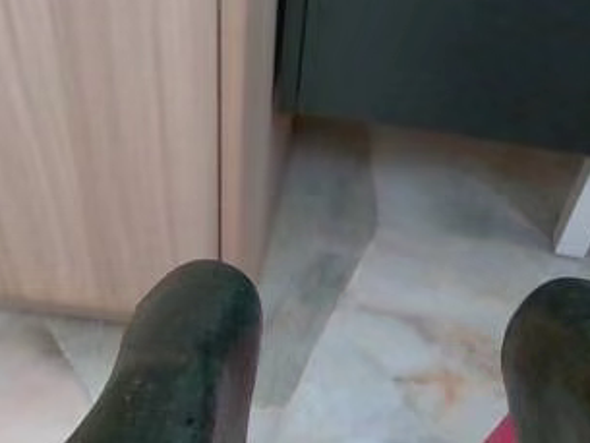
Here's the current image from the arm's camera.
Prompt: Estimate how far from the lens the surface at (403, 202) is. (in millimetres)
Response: About 1007 mm

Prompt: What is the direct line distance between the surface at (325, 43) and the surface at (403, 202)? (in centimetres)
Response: About 35.6 cm

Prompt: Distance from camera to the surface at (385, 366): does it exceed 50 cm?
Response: Yes

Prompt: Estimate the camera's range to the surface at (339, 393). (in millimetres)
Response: About 785 mm

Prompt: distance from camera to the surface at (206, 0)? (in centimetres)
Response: About 50.2 cm

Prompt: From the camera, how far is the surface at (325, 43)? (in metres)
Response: About 0.695 m

